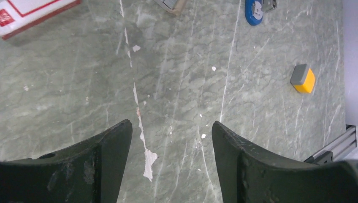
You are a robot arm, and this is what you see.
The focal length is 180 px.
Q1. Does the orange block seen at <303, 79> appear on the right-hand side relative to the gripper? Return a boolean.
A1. true

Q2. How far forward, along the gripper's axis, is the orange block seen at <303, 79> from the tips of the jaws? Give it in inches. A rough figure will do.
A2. around 7 in

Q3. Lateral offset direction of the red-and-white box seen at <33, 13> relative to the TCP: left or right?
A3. left

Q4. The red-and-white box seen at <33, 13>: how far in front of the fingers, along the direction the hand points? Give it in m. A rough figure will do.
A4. around 0.06 m

